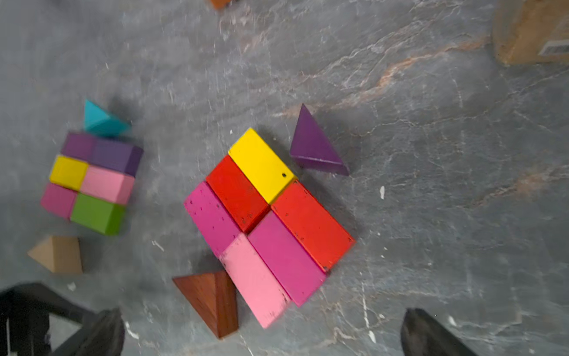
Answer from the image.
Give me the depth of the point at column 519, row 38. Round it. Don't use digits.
eighteen centimetres
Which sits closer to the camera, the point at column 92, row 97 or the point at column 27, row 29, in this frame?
the point at column 92, row 97
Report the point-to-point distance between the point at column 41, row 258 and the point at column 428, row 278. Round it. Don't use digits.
thirty-five centimetres
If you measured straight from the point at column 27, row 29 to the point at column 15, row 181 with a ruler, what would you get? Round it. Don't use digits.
twenty-eight centimetres
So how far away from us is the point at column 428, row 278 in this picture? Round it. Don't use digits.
twenty centimetres
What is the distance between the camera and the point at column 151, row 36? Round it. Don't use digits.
thirty-five centimetres
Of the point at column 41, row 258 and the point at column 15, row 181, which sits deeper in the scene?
the point at column 15, row 181
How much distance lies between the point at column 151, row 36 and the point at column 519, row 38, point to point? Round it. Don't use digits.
thirty-seven centimetres
